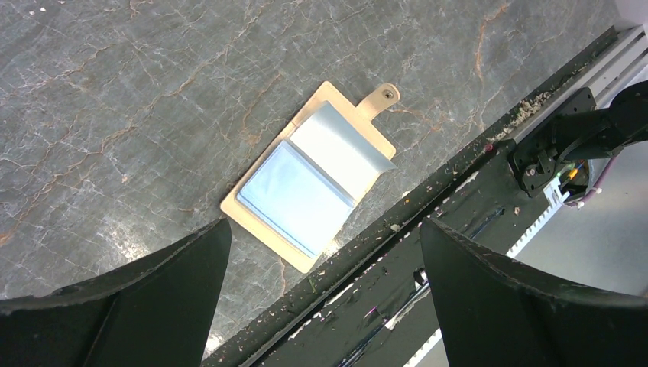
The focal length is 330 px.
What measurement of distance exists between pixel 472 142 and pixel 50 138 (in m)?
0.425

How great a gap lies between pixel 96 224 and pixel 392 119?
0.284m

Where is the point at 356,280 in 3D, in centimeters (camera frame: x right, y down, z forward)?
(2.7, 9.6, 33.6)

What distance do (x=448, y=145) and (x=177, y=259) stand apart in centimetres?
34.9

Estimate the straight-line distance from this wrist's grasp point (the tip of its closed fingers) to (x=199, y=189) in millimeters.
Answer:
168

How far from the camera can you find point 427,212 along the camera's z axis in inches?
14.84

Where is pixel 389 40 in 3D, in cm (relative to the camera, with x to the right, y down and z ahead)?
(6.4, -15.6, 35.5)

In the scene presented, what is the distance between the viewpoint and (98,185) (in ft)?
0.817

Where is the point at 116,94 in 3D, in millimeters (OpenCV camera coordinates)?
(-165, -70, 254)

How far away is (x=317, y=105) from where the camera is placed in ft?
1.043

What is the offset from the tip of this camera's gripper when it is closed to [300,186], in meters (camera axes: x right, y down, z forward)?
(-0.024, -0.017, 0.150)

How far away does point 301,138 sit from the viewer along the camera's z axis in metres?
0.306

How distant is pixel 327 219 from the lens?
1.019 feet

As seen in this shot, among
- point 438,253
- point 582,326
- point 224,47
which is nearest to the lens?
point 582,326

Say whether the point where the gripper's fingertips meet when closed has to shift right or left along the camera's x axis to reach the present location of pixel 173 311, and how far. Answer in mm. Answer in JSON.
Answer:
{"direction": "left", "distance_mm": 42}

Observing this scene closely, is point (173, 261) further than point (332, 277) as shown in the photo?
No

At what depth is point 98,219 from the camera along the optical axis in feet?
0.816

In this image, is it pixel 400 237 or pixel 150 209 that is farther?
pixel 400 237

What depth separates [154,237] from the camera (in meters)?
0.264

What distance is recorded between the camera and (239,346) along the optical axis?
0.294 meters

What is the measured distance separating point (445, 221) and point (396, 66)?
18.2cm

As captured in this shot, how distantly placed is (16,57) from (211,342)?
10.18 inches

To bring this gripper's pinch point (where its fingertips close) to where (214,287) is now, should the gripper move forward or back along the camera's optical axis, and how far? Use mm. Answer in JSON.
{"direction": "back", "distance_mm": 23}

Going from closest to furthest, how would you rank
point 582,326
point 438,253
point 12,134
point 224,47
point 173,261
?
1. point 582,326
2. point 173,261
3. point 438,253
4. point 12,134
5. point 224,47

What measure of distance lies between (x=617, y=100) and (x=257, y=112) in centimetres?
39.4

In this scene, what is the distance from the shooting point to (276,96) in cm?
30.5

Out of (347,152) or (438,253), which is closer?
(438,253)
